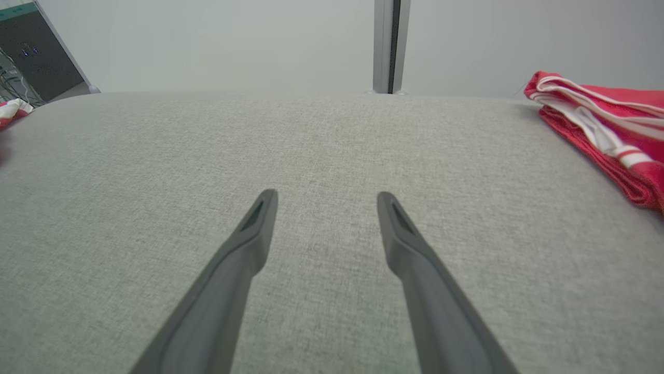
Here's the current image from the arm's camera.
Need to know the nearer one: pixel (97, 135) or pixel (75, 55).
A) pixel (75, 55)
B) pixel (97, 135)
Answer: B) pixel (97, 135)
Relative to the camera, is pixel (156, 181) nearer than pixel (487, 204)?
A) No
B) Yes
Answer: A) No
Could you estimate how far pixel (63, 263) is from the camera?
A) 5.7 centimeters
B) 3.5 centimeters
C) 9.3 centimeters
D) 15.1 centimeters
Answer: D) 15.1 centimeters
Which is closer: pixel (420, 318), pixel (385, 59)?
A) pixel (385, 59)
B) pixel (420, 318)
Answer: B) pixel (420, 318)
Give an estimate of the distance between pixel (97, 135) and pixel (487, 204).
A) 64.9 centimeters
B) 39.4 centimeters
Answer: B) 39.4 centimeters
